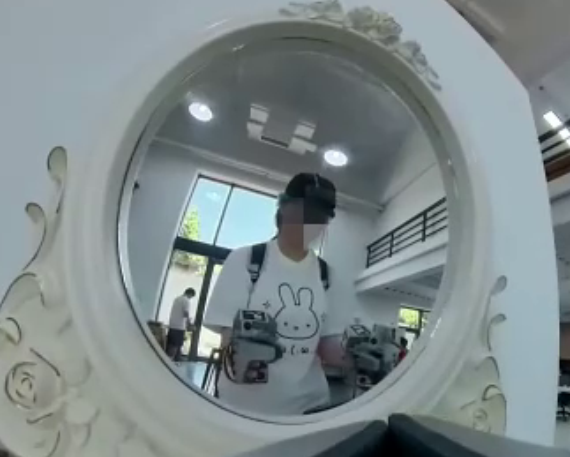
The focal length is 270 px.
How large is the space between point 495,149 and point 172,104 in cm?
57.9

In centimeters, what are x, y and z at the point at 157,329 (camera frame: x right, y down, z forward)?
(-13.1, 9.3, 26.2)

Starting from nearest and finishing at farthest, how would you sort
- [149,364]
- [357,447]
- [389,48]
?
[357,447] → [149,364] → [389,48]

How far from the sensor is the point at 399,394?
0.765 ft

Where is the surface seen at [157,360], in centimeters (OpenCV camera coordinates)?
(-12.8, 11.6, 24.1)

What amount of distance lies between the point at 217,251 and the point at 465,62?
705 millimetres

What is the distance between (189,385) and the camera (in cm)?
24.6

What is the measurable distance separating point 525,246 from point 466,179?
224mm

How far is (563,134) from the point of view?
6.254ft

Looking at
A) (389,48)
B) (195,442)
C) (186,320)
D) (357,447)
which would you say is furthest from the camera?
(389,48)

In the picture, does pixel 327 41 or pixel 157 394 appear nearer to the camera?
pixel 157 394

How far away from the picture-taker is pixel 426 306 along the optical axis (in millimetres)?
306

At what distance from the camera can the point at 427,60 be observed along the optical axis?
1.346 ft

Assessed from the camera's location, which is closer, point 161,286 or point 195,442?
point 195,442

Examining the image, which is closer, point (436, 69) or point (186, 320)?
point (186, 320)

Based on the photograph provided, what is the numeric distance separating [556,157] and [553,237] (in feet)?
9.050

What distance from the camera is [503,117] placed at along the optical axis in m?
0.523

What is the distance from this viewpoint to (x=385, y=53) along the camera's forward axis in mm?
413

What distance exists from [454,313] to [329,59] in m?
0.456

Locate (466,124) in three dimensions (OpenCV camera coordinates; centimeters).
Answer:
(30.2, -20.4, 39.4)

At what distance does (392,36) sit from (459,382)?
0.567 meters

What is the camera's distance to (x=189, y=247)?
30.1cm

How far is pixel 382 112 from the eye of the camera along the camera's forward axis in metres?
0.421
